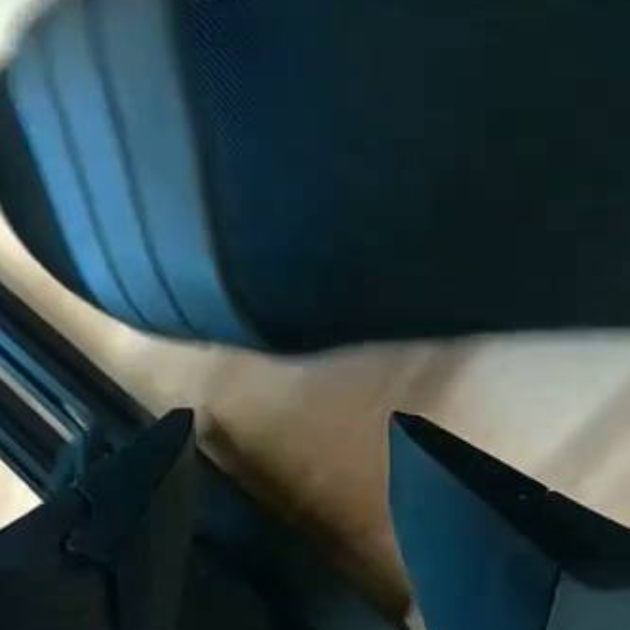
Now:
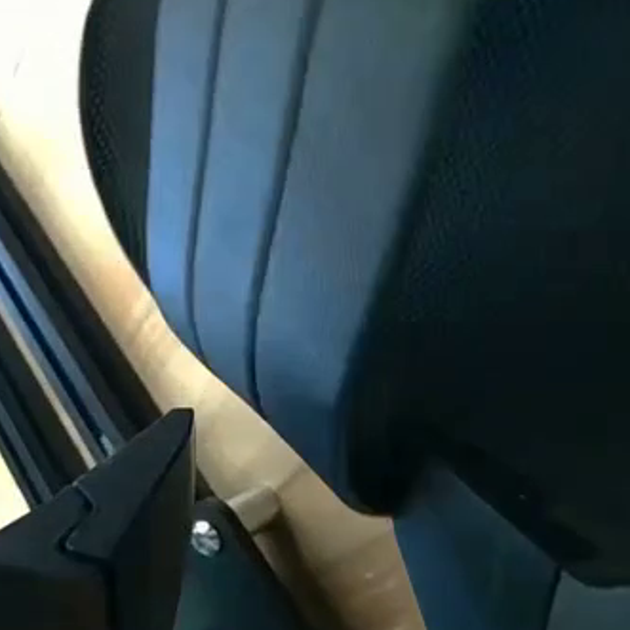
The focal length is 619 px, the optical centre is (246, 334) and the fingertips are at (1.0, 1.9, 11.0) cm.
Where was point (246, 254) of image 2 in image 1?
[136, 239]
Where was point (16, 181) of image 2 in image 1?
out of view
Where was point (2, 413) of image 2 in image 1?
out of view
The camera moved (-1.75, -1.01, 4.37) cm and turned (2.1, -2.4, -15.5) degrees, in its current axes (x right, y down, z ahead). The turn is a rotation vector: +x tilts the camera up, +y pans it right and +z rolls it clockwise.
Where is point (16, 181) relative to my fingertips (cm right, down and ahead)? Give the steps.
Same point in image 1: out of view, so can't triangulate
Estimated depth ≈ 22.7 cm
Right of the camera = (x − centre x) × depth / focal length = (16 − 246) × 22.7 / 619 = -8.4 cm
Down from the camera = (y − centre y) × depth / focal length = (181 − 334) × 22.7 / 619 = -5.6 cm
From the fingertips = (right, down, depth) − fingertips = (-8.4, -5.6, 22.7) − (1.0, 1.9, 11.0) = (-9.4, -7.5, 11.7) cm
Between the fingers? no
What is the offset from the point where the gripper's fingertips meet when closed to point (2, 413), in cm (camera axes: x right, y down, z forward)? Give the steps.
Same point in image 1: out of view, so can't triangulate
Estimated depth ≈ 23.8 cm
Right of the camera = (x − centre x) × depth / focal length = (2 − 246) × 23.8 / 619 = -9.4 cm
Down from the camera = (y − centre y) × depth / focal length = (413 − 334) × 23.8 / 619 = 3.0 cm
From the fingertips = (right, down, depth) − fingertips = (-9.4, 3.0, 23.8) − (1.0, 1.9, 11.0) = (-10.4, 1.1, 12.8) cm
Between the fingers? no
